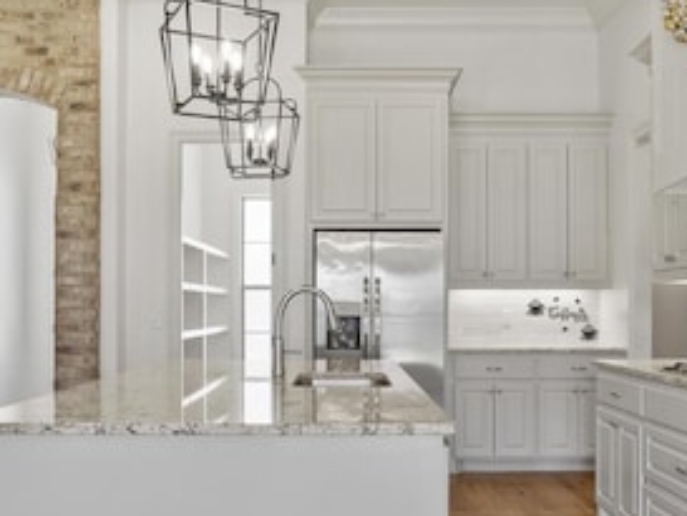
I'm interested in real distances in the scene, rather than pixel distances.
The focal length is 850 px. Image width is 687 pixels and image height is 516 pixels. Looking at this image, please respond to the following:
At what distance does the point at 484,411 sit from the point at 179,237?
2336mm

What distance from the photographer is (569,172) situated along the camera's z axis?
594cm

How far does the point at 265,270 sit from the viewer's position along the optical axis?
27.6 ft

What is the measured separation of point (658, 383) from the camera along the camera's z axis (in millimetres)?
3485

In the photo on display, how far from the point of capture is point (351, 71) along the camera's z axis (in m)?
5.55

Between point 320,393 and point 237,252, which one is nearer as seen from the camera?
point 320,393

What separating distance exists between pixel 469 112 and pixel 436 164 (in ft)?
2.69

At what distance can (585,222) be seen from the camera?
19.4 feet

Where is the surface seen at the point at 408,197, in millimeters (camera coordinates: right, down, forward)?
(420, -381, 5568)

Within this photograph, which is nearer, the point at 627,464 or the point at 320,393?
the point at 320,393

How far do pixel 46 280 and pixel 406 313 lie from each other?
171 inches

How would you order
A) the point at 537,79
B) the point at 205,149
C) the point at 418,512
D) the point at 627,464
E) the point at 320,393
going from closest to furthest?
the point at 418,512, the point at 320,393, the point at 627,464, the point at 537,79, the point at 205,149

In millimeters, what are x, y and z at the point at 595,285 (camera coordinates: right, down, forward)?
(1734, 204, 5901)

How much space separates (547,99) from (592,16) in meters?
0.63

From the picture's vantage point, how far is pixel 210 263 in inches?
281

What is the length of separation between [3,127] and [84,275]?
2.90 metres

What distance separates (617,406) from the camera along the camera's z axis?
4003 millimetres

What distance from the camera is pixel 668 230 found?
4.35m

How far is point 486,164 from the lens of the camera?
5.94 metres

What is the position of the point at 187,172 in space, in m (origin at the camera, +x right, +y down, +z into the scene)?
(-1.10, -0.59, 5.96)

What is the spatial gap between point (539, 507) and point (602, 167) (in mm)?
2461

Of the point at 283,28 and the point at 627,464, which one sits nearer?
the point at 627,464

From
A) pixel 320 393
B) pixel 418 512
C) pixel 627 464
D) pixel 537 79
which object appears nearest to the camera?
pixel 418 512
